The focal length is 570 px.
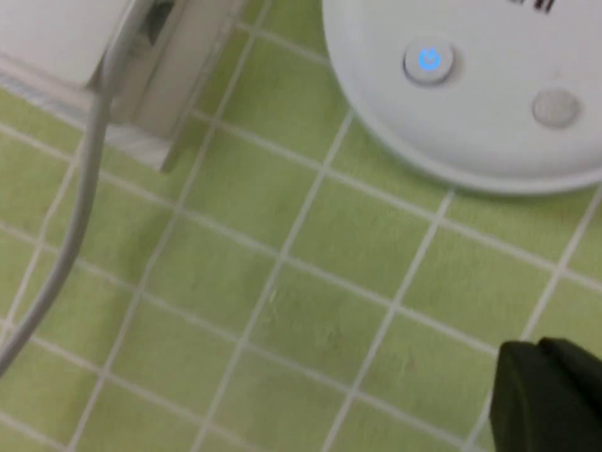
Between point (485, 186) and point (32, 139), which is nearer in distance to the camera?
point (485, 186)

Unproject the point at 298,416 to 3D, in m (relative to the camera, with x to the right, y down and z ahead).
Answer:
(-0.001, 0.075, 0.225)

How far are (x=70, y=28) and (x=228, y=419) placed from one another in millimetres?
155

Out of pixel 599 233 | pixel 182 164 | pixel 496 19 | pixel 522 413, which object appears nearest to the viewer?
pixel 522 413

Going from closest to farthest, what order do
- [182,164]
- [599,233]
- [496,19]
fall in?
[496,19] → [599,233] → [182,164]

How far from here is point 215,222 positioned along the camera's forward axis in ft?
0.74

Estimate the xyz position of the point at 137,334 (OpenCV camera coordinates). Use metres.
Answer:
(-0.066, 0.044, 0.233)

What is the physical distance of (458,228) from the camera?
0.702 feet

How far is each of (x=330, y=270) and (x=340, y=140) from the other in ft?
0.17

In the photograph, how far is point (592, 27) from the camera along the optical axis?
0.581 feet

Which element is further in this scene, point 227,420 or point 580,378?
point 227,420

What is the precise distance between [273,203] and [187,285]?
4.8 centimetres

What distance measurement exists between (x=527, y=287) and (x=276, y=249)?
0.10 m

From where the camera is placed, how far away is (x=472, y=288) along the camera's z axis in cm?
21.4

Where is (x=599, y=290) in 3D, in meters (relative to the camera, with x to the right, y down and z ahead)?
(0.110, 0.024, 0.207)

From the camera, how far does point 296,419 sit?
0.738 feet

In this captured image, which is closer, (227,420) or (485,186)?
(485,186)

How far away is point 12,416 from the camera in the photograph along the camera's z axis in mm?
242

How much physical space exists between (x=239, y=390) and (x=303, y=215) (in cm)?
7.5

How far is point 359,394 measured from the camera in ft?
0.73

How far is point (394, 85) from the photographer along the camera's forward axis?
0.613ft

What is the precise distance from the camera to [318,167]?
22.1 centimetres
